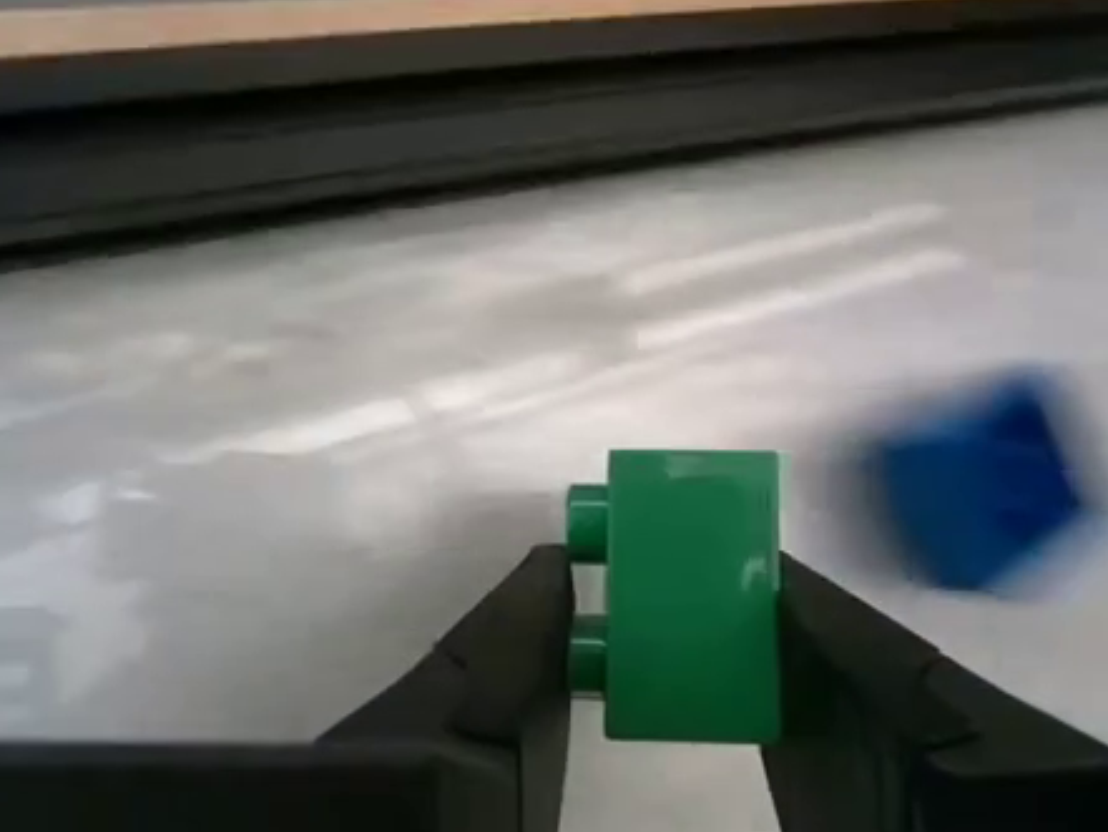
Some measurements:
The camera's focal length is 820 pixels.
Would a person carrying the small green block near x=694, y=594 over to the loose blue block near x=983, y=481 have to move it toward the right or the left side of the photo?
right
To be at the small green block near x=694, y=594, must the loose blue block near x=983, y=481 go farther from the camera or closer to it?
closer
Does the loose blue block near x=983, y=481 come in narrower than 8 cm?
Yes
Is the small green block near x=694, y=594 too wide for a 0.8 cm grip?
Yes
